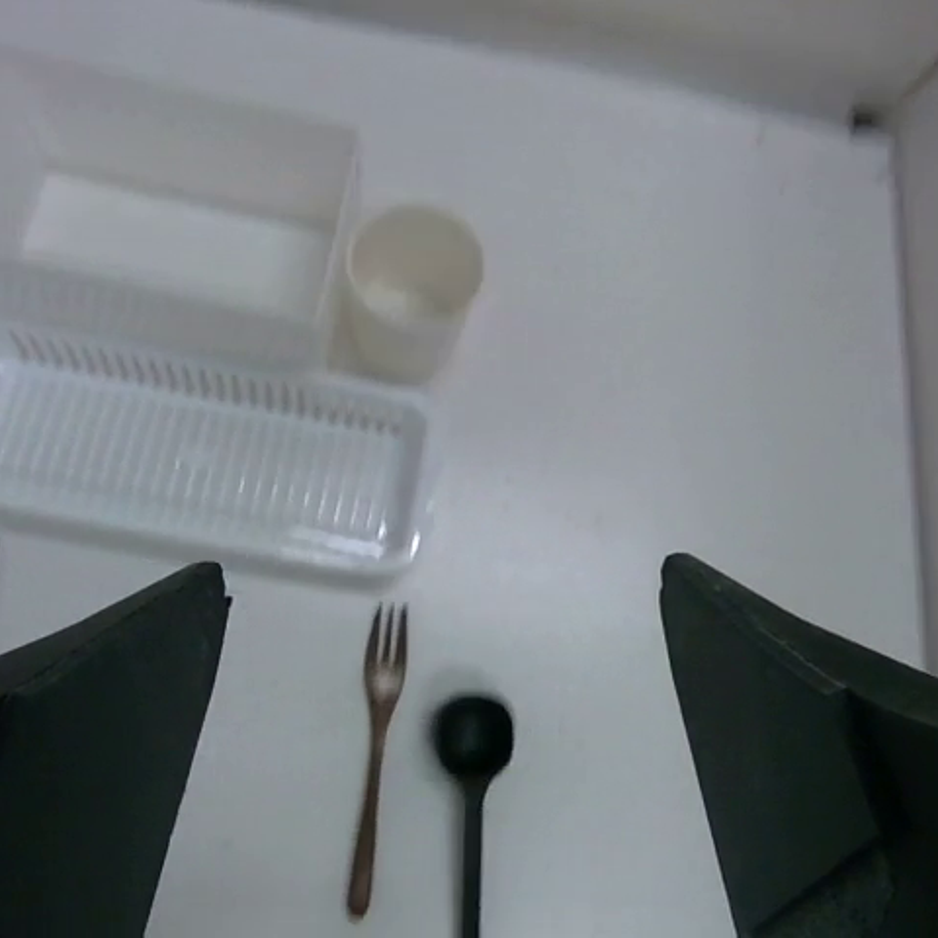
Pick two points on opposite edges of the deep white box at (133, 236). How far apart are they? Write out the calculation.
Physical span ≈ 13.5 cm
Endpoints: (111, 333), (167, 89)
Span in pixels = √((167 − 111)² + (333 − 89)²) = 250 px
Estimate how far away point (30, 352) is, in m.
0.438
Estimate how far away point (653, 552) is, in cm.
48.8
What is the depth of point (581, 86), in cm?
57.1
